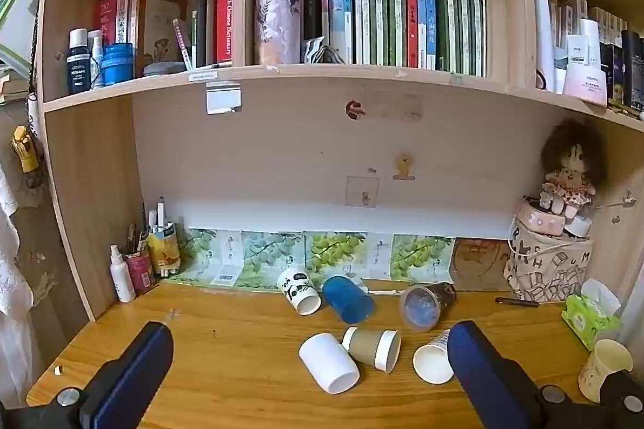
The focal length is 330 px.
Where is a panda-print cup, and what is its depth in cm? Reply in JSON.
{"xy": [299, 291], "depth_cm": 63.5}
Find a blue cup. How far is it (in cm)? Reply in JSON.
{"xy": [347, 299], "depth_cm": 61.4}
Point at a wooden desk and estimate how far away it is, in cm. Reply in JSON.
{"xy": [225, 388], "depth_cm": 46.5}
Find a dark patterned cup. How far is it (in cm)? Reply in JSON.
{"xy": [426, 305], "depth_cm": 58.9}
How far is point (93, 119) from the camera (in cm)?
55.7
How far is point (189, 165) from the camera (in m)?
0.743
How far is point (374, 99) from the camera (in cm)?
64.6
